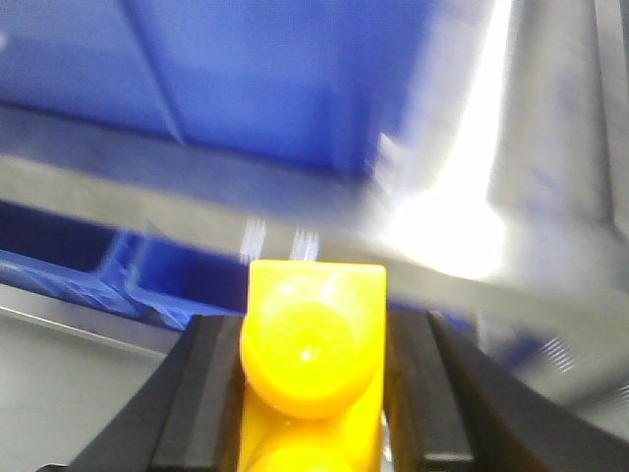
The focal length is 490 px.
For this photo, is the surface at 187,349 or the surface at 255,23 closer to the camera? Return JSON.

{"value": "surface at 187,349"}

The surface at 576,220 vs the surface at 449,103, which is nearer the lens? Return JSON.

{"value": "surface at 576,220"}

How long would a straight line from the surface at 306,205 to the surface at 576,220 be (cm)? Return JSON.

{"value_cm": 14.6}

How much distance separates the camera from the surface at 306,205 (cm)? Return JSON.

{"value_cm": 27.0}

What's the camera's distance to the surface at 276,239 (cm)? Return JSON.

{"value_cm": 28.9}

